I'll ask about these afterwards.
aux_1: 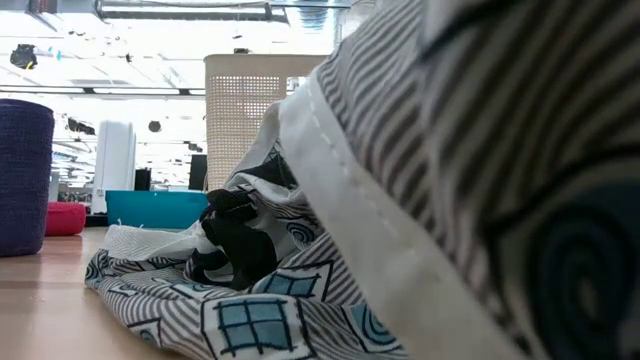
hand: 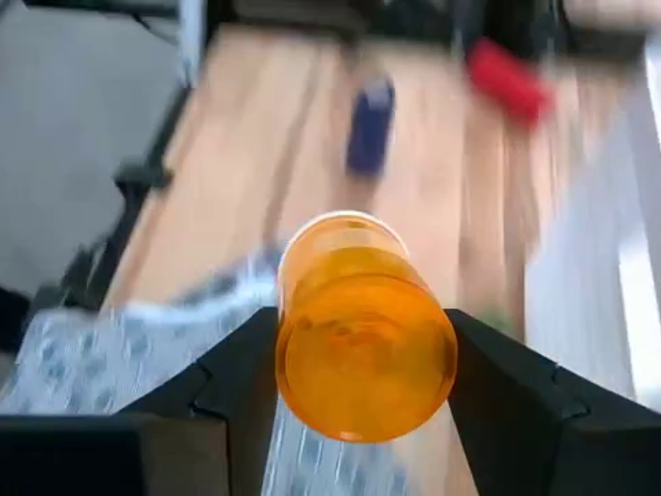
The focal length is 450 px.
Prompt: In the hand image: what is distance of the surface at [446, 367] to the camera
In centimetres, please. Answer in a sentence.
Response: Measured from the camera, the surface at [446, 367] is 9.2 cm away.

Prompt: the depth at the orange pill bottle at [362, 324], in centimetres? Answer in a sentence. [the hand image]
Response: The scene depth at the orange pill bottle at [362, 324] is 9.0 cm.

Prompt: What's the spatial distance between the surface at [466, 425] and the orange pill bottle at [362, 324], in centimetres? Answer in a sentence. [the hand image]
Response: In the real scene, the surface at [466, 425] and the orange pill bottle at [362, 324] are separated by 2.8 cm, point to point.

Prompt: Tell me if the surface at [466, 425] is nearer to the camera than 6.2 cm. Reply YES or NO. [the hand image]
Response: NO

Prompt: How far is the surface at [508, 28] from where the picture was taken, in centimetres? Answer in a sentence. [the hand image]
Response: Along the camera's viewing axis, the surface at [508, 28] is 54.9 cm out.

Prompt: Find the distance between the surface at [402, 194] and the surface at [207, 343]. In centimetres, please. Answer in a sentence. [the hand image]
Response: The surface at [207, 343] lies at a distance from the surface at [402, 194] of about 26.1 cm.

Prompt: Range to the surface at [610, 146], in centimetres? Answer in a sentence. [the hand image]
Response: Seen from the camera, the surface at [610, 146] lies at a depth of 27.5 cm.

